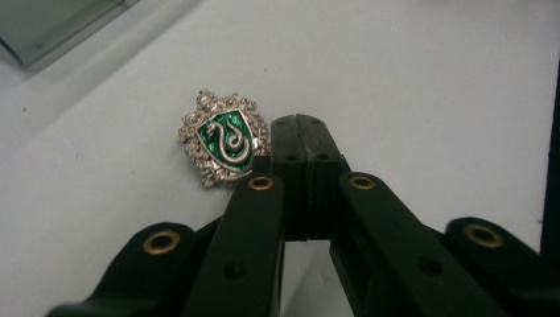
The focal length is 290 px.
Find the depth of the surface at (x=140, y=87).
Approximately 12.9 cm
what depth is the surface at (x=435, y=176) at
Approximately 11.9 cm
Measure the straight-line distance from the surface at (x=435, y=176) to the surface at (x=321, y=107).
Approximately 5.6 cm
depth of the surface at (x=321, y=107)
Approximately 13.1 cm
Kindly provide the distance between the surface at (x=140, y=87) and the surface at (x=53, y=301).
Approximately 8.7 cm
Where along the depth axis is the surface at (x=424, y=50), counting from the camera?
Approximately 15.5 cm
